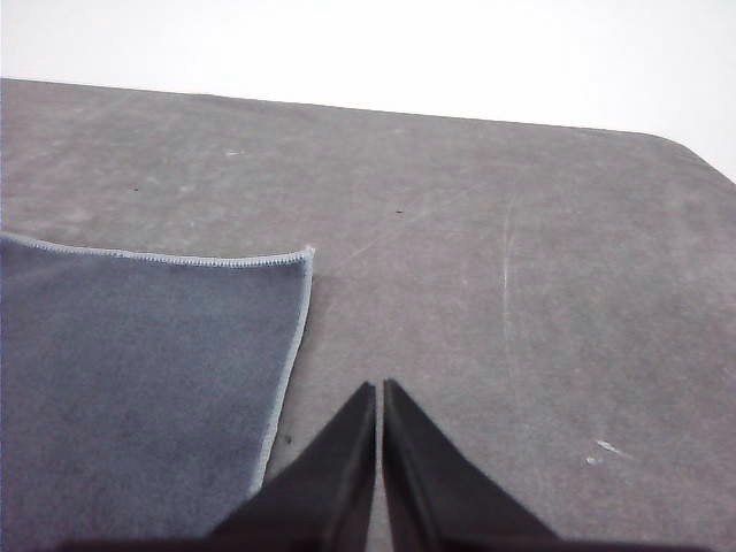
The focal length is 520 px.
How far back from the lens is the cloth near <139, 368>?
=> 10.8 in
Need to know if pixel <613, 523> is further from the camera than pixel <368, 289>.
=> no
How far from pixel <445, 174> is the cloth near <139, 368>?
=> 13.9 in
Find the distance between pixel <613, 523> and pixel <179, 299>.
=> 10.3 in
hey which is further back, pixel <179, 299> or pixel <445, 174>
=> pixel <445, 174>
